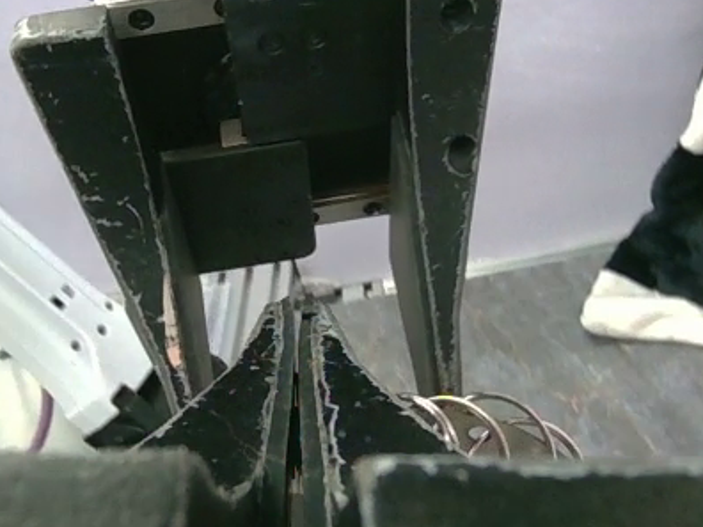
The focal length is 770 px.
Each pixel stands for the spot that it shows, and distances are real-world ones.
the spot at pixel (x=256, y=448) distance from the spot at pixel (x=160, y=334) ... 104 millimeters
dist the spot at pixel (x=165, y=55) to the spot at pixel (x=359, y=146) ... 56 millimeters
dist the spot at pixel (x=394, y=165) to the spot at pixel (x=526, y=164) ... 567 millimeters
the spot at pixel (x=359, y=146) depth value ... 206 millimeters
